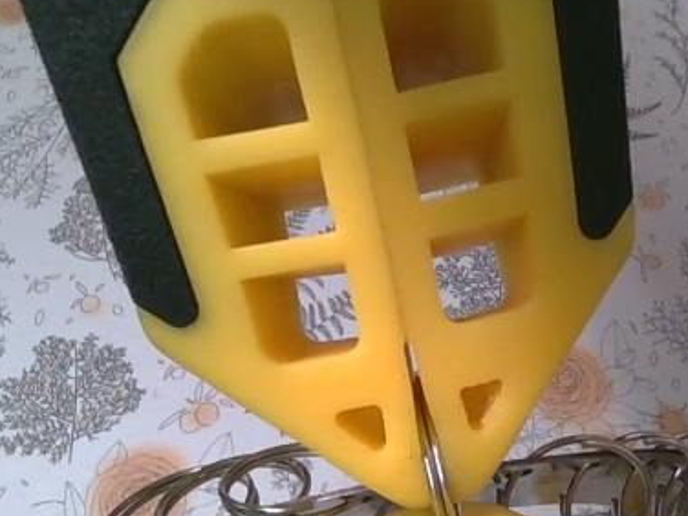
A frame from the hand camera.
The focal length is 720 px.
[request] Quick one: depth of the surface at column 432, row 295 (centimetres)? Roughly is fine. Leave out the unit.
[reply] 8
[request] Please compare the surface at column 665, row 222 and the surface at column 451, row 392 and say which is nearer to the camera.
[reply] surface at column 451, row 392
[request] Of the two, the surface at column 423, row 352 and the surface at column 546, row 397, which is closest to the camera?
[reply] surface at column 423, row 352
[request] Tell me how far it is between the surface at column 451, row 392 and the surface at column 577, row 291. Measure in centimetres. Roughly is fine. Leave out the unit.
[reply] 2
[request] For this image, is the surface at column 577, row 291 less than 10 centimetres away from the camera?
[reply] Yes
